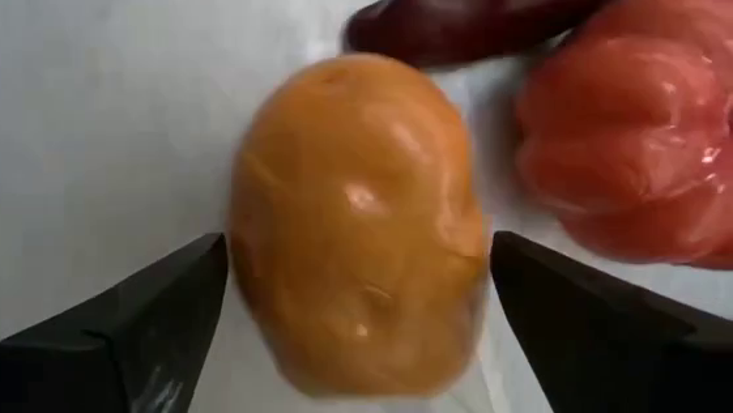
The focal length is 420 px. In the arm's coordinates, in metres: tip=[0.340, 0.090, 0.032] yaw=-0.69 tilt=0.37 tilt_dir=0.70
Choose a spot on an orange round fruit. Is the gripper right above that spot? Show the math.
Orange round fruit: at (354, 222)
Where the gripper would land: (361, 252)
Gap right in the image ≈ -0.005 m
Gap up in the image ≈ 0.009 m
Image right, in the arm's axes = (cos(yaw), sin(yaw)) = (cos(-0.69), sin(-0.69)) = (0.771, -0.637)
Image up, in the arm's axes = (-sin(yaw), cos(yaw)) = (0.637, 0.771)
Move = gap right × image right + gap up × image up = -0.005 × (0.771, -0.637) + 0.009 × (0.637, 0.771) = (0.002, 0.010) m
New position = tip + move = (0.340, 0.090) + (0.002, 0.010) = (0.342, 0.100) m
Distance to move = √(0.002² + 0.010²) = 0.010 m
Lined up (within 0.02 m)? 0.010 < 0.02, so yes
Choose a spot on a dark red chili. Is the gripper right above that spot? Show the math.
Dark red chili: at (511, 1)
Where the gripper would land: (361, 252)
Gap right in the image ≈ 0.045 m
Gap up in the image ≈ 0.071 m
Image right, in the arm's axes = (cos(yaw), sin(yaw)) = (cos(-0.69), sin(-0.69)) = (0.771, -0.637)
Image up, in the arm's axes = (-sin(yaw), cos(yaw)) = (0.637, 0.771)
Move = gap right × image right + gap up × image up = 0.045 × (0.771, -0.637) + 0.071 × (0.637, 0.771) = (0.080, 0.026) m
New position = tip + move = (0.340, 0.090) + (0.080, 0.026) = (0.420, 0.116) m
Distance to move = √(0.080² + 0.026²) = 0.084 m
Lined up (within 0.02 m)? 0.084 ≥ 0.02, so no
